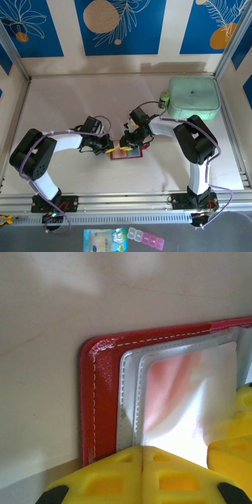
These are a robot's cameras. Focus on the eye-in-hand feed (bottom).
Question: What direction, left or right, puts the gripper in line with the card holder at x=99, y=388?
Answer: left

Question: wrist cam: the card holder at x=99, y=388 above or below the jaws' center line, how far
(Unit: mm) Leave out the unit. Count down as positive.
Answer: -37

